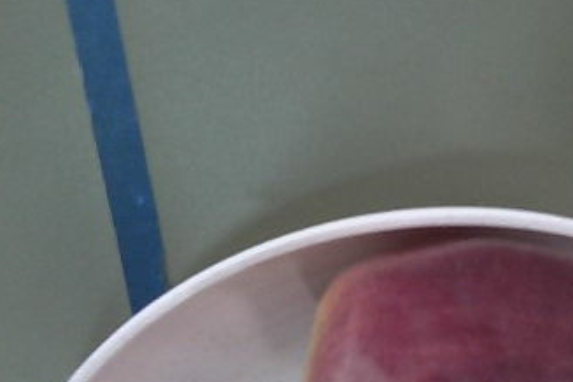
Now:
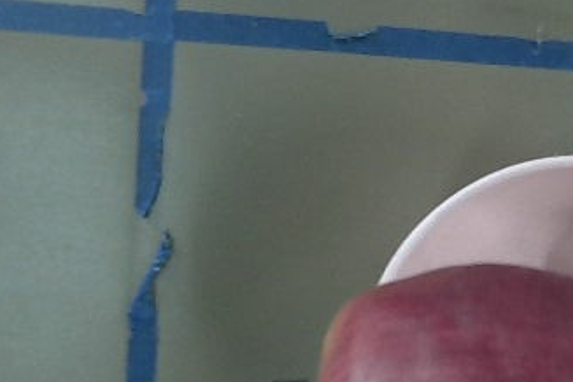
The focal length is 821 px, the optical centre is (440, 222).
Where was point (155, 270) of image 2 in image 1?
out of view
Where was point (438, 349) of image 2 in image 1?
moved
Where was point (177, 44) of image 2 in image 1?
out of view
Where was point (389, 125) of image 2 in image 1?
out of view
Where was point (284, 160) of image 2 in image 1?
out of view
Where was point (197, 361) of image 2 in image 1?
out of view
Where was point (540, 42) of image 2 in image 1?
out of view
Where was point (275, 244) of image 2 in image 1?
out of view
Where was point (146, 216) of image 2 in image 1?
out of view
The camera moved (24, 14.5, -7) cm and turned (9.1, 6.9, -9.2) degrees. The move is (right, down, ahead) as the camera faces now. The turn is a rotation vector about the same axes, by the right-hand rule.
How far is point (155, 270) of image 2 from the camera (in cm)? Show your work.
Match in image 1: out of view, so can't triangulate
Depth ≈ 27.5 cm
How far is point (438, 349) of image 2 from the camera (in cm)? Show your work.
Match in image 1: it moved, so can't triangulate
Depth ≈ 12.1 cm
